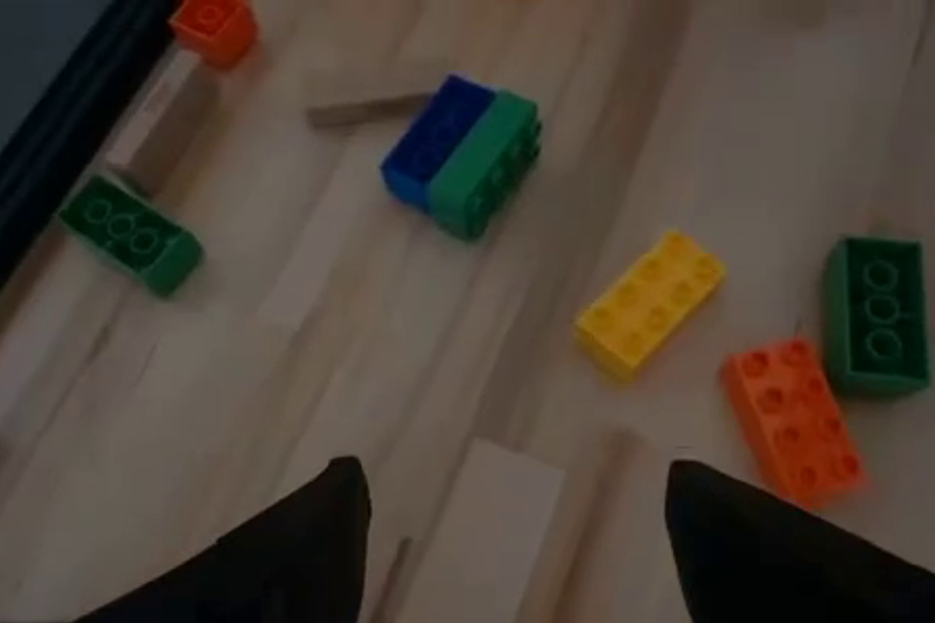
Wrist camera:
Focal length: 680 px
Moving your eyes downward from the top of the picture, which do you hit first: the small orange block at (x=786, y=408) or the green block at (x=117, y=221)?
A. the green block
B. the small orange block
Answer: A.
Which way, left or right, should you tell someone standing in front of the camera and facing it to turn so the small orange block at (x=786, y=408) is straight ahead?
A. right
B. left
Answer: B.
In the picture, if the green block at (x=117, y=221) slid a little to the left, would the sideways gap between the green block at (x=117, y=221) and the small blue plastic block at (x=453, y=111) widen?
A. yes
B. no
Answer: A.
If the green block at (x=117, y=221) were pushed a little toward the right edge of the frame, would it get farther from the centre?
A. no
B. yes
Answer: A.
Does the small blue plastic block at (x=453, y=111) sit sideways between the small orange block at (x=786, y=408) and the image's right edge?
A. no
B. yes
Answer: A.
